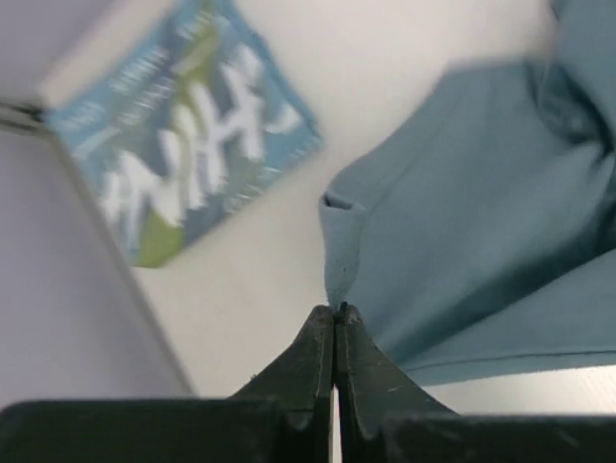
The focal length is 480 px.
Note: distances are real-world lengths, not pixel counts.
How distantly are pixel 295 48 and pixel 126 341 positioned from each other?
368mm

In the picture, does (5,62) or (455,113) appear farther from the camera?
(5,62)

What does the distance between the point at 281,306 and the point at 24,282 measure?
26.8cm

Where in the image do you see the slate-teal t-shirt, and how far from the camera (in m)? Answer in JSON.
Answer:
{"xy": [551, 232], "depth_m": 0.354}

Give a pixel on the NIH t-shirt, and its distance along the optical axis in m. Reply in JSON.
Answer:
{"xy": [186, 120], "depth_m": 0.508}

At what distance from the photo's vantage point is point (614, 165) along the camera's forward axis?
13.30 inches

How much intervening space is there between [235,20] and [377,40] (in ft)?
0.475

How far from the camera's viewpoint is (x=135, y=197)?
524 millimetres

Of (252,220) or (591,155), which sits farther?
(252,220)

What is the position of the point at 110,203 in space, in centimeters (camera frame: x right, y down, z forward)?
(-21.3, -3.0, 53.7)

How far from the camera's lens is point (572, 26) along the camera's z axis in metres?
0.350

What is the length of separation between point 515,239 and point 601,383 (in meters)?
0.139

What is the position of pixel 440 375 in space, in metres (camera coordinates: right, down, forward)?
(0.101, 0.110, 0.358)

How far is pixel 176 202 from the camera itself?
0.495 m

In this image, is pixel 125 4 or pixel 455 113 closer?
pixel 455 113

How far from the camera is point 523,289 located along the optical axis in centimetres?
36.9

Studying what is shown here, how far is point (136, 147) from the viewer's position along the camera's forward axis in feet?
1.722

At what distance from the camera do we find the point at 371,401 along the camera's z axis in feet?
0.247

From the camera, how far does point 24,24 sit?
0.543m
